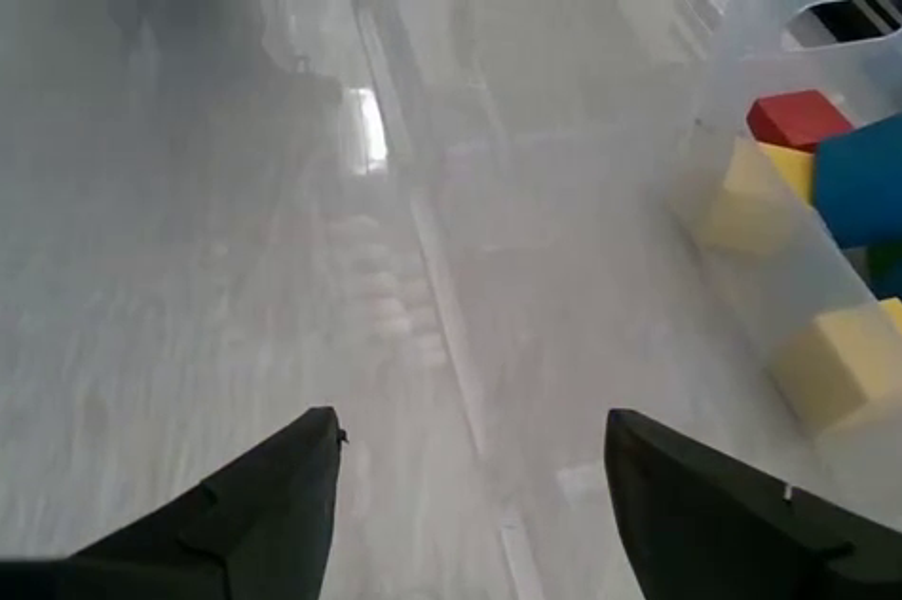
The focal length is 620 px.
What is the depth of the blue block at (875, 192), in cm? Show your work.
Real size ~ 4.0 cm
Endpoints: (866, 127), (883, 241)
Apparent size = sqrt((883 - 866)**2 + (241 - 127)**2) = 115 px
Depth = focal length * real size / apparent size = 620 * 4.0 / 115 = 21.6 cm
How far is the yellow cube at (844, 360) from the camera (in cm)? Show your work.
Real size ~ 3.3 cm
Endpoints: (820, 316), (874, 414)
Apparent size = sqrt((874 - 820)**2 + (414 - 316)**2) = 112 px
Depth = focal length * real size / apparent size = 620 * 3.3 / 112 = 18.3 cm
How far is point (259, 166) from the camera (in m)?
0.276
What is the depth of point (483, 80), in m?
0.309
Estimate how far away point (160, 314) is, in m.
0.235
